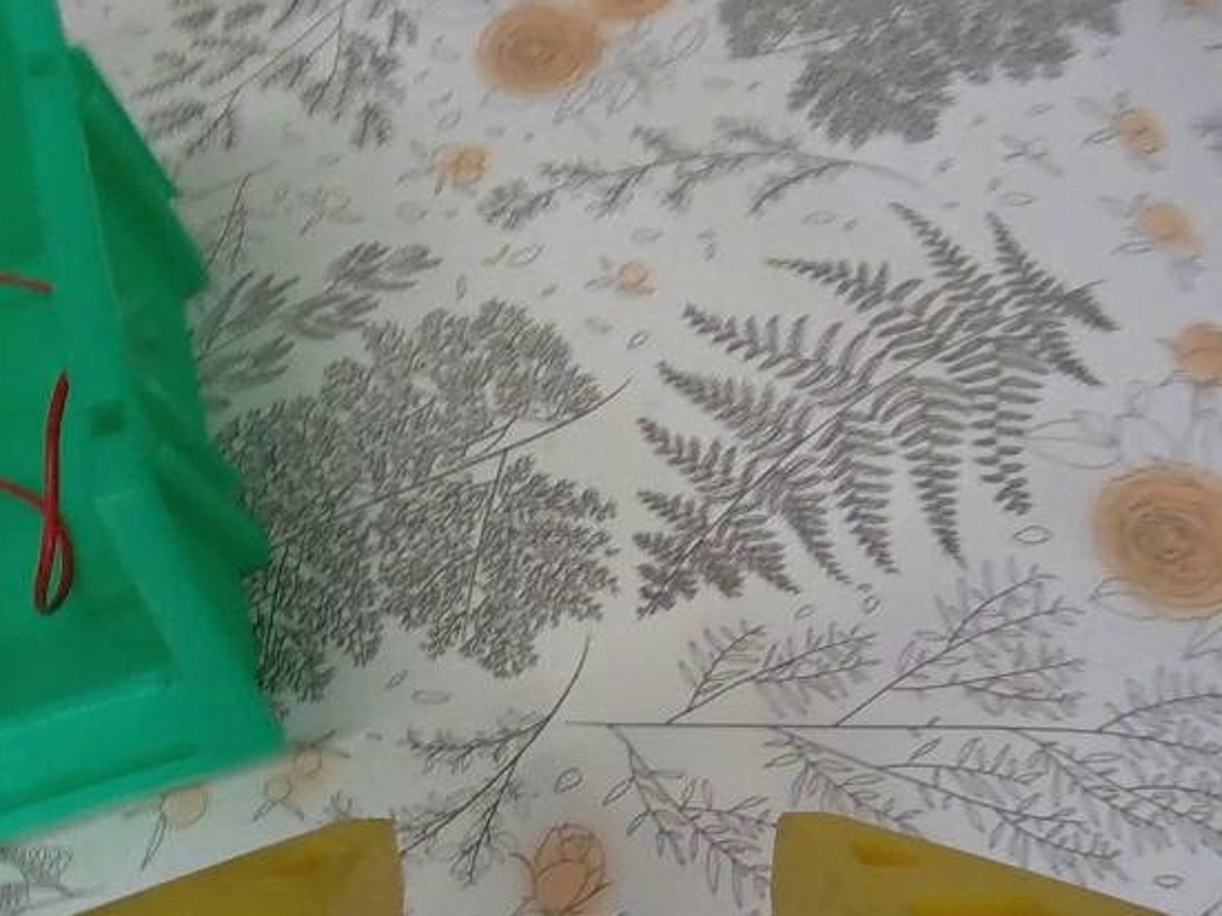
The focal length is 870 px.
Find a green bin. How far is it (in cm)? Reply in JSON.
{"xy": [149, 551], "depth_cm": 15.3}
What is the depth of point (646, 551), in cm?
22.3
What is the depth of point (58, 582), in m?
0.22
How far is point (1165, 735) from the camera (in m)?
0.20
